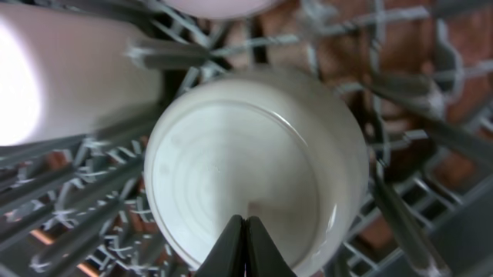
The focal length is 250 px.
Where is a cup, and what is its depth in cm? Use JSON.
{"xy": [69, 77], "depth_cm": 10.7}
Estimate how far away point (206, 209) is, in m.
0.108
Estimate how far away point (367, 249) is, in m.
0.199
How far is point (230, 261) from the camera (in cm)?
6.1
